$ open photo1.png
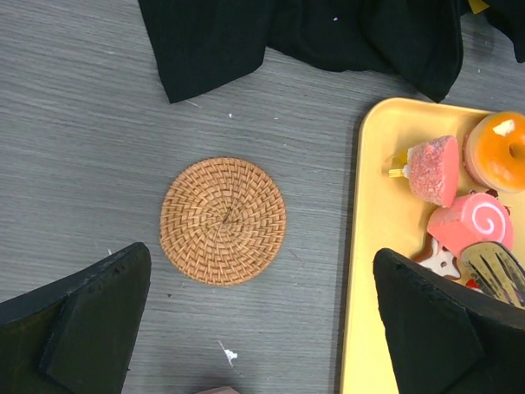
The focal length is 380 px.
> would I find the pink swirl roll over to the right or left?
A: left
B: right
B: right
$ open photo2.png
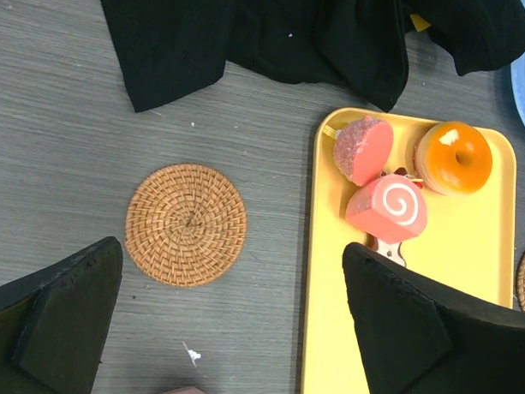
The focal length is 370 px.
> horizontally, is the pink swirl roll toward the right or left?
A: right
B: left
A: right
